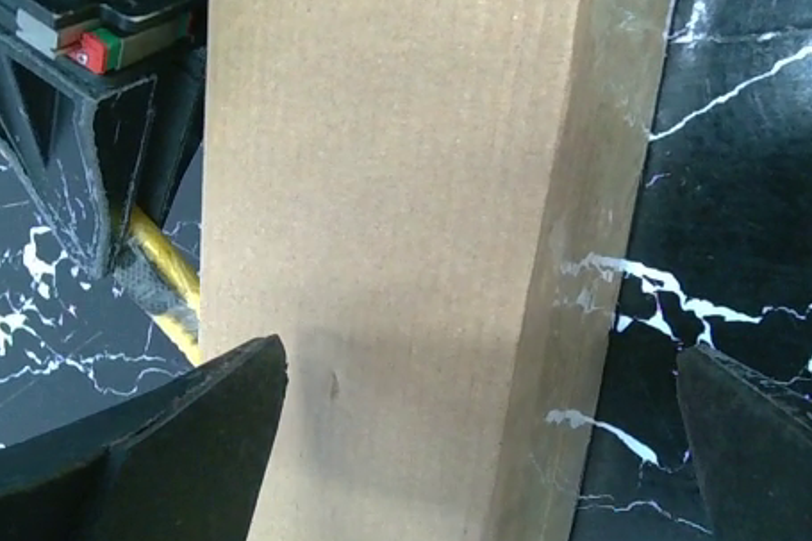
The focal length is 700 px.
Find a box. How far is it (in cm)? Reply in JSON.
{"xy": [443, 9], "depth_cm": 12.5}
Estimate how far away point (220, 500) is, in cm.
11.4
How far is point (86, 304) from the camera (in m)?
0.285
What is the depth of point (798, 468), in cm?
9.5
